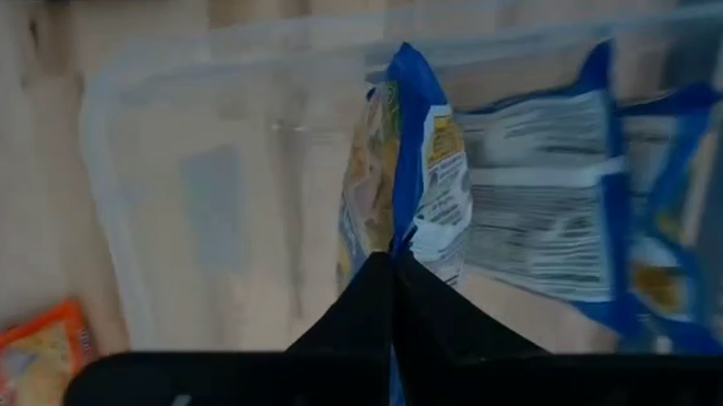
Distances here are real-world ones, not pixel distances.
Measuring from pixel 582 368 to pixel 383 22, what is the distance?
261 millimetres

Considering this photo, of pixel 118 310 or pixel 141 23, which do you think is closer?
pixel 141 23

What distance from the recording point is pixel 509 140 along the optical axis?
0.628 ft

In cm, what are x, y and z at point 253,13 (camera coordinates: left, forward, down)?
(7.0, 26.1, -12.2)

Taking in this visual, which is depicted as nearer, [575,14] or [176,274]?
[575,14]

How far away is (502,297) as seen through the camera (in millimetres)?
305

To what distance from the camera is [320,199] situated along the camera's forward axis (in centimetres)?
29.8

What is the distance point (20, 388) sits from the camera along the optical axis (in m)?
0.310

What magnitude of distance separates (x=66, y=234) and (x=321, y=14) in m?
0.258

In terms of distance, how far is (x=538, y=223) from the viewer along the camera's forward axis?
0.185 meters

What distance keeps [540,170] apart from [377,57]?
13.7cm

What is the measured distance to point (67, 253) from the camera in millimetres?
322

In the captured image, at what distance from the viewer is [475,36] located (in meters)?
0.262

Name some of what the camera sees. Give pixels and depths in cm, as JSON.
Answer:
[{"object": "blue noodle packet", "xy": [406, 160], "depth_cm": 11.3}]

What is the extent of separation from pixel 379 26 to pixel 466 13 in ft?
0.180

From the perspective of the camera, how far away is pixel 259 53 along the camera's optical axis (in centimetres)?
26.9

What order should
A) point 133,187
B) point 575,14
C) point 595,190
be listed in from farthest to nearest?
1. point 133,187
2. point 575,14
3. point 595,190

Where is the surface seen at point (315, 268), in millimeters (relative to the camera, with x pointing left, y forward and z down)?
(35, 313, 50)
